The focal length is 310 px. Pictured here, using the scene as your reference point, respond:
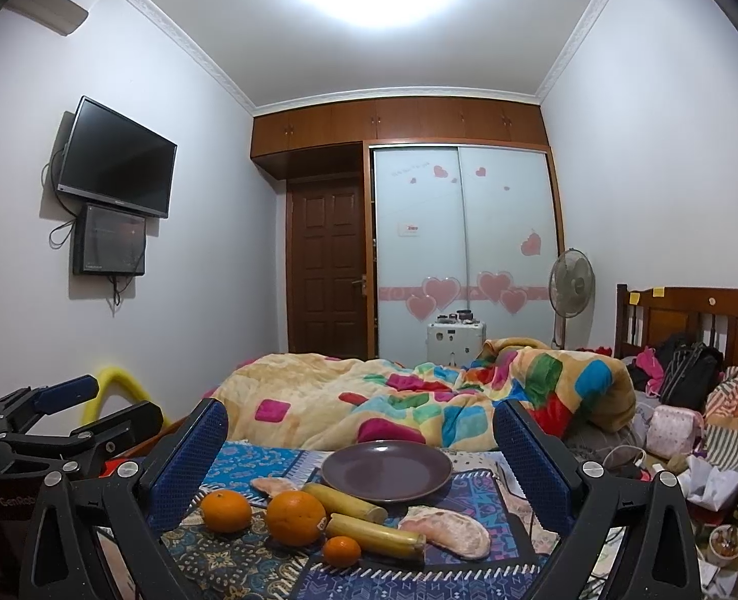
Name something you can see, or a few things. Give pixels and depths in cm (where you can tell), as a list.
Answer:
- purple plate (386, 471): 43.8 cm
- patterned cloth (394, 598)

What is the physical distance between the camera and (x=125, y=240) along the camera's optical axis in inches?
43.59

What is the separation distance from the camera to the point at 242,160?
7.632 feet

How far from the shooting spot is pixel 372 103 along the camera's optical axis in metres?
2.287

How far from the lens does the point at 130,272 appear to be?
1.147 metres

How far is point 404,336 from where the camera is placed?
2.335m

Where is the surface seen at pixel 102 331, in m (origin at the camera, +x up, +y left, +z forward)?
(-0.121, 1.181, 1.025)

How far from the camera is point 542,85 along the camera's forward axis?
1853mm

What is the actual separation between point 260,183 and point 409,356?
80.47 inches

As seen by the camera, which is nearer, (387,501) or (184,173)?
(387,501)

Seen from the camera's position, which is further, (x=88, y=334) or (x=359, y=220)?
(x=359, y=220)

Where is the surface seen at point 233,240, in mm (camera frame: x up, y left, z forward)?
(467, 1047, 2256)

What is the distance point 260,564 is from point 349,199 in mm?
3036

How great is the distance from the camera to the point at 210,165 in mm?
1885

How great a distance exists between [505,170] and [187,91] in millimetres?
2388

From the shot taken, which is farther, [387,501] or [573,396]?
[573,396]

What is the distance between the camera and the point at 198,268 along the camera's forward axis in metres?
1.808

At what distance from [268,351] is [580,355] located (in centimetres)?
267.4
